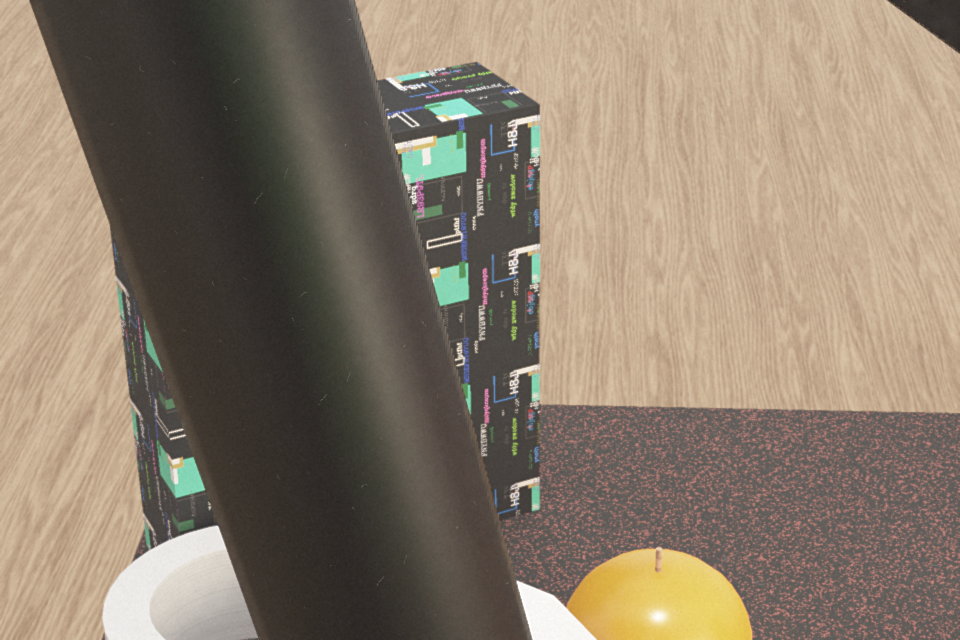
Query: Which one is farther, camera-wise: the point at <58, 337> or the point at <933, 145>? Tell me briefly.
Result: I'd go with the point at <933, 145>.
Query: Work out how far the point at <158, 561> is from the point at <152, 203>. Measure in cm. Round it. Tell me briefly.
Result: Looks like 38 cm.
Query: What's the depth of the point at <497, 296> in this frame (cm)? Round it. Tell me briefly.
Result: Approximately 84 cm.
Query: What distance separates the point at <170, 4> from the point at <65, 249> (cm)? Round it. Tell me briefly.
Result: It's about 224 cm.
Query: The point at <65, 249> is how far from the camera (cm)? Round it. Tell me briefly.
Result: I'd estimate 259 cm.
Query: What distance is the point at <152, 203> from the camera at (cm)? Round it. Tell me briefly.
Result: Its depth is about 44 cm.
